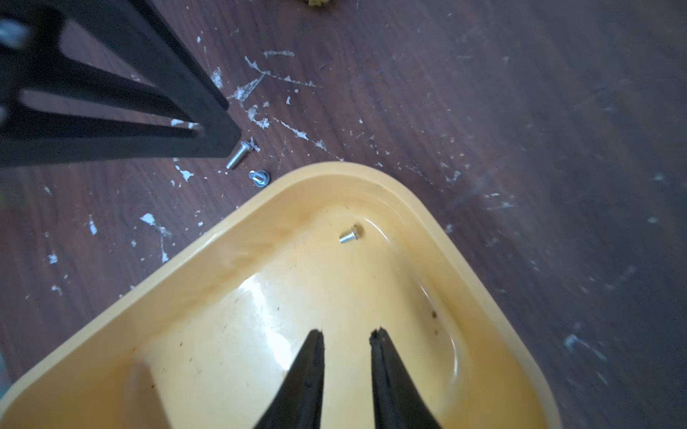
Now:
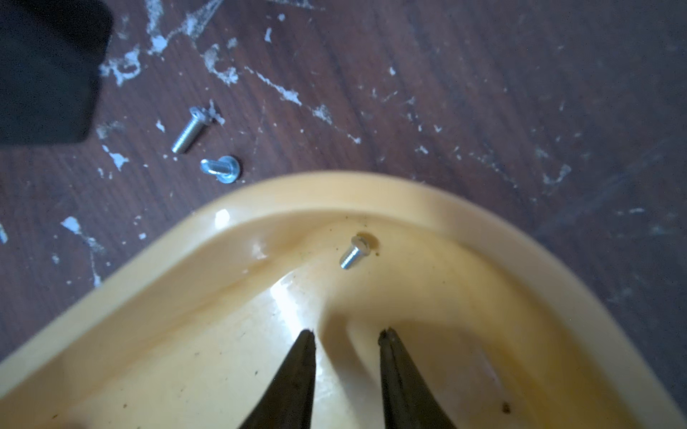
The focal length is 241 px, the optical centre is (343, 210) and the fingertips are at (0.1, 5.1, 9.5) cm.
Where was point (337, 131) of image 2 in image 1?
[330, 155]
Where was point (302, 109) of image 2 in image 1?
[309, 142]
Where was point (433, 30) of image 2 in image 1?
[383, 99]
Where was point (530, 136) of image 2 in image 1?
[437, 156]
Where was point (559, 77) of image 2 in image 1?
[449, 125]
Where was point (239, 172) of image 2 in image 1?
[269, 180]
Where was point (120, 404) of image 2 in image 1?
[177, 343]
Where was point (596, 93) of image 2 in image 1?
[468, 133]
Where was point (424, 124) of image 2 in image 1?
[380, 150]
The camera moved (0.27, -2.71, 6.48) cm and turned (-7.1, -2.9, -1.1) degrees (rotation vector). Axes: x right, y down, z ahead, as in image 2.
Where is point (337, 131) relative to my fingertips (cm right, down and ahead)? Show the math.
Match in image 1: (330, 155)
Lens distortion: small
Without the rotation = (330, 155) rotated by (7.1, 2.9, 1.1) degrees = (343, 122)
Shift in y = 122 - 131 = -9 px, too small to triangulate
Depth ≈ 10.2 cm
Right of the camera ≈ -0.2 cm
Down from the camera ≈ -3.1 cm
From the fingertips = (right, down, depth) - fingertips = (-0.2, -3.1, 10.2) - (0.1, 5.1, 9.5) = (-0.3, -8.2, 0.7) cm
Between the fingers? no
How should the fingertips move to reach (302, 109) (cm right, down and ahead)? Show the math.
Match in image 1: (309, 142)
Lens distortion: small
Without the rotation = (309, 142) rotated by (7.1, 2.9, 1.1) degrees = (322, 108)
Shift in x = 322 - 302 = 20 px
Pixels from centre = 322 - 343 = -21 px
Depth = (focal length × move right - pixels from centre × move ahead) / shift = (241 × 0.27 - (-21) × 6.48) / 20 = (65.07 - (-136.08)) / 20 = 201.15 / 20 = 10.1 cm
Right of the camera ≈ -1.7 cm
Down from the camera ≈ -4.0 cm
From the fingertips = (right, down, depth) - fingertips = (-1.7, -4.0, 10.1) - (0.1, 5.1, 9.5) = (-1.8, -9.1, 0.6) cm
Between the fingers? no
